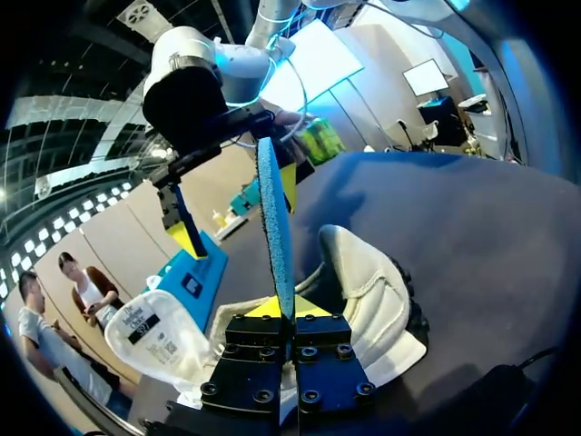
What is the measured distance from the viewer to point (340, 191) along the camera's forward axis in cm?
50.1

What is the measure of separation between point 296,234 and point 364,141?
1892mm

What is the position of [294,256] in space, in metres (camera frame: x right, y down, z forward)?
(0.011, 0.068, 0.379)

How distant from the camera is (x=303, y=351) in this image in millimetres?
64

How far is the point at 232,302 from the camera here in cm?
37.8

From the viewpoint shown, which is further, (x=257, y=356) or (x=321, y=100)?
(x=321, y=100)

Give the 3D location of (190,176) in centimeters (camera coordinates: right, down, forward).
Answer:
(-136.1, -62.7, 234.5)

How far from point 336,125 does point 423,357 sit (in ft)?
7.00

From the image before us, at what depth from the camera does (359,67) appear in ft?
3.70

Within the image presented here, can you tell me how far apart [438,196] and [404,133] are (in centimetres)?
163.2

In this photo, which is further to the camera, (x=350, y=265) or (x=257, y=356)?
(x=350, y=265)

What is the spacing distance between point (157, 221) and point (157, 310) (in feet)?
8.46

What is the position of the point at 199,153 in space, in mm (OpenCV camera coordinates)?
(-87, -66, 164)

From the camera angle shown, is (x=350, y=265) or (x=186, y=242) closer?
(x=350, y=265)

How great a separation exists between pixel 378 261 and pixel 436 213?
0.19 m

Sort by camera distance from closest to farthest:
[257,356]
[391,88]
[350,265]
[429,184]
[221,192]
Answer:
[257,356] → [350,265] → [429,184] → [391,88] → [221,192]

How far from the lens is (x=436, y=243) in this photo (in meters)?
0.18

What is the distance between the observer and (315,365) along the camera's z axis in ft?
0.19

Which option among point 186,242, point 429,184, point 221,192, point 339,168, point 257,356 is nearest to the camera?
point 257,356

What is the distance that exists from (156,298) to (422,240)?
283 mm

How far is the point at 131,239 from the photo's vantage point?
5.767 ft

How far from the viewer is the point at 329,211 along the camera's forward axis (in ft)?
1.47

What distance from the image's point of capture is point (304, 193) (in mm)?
702
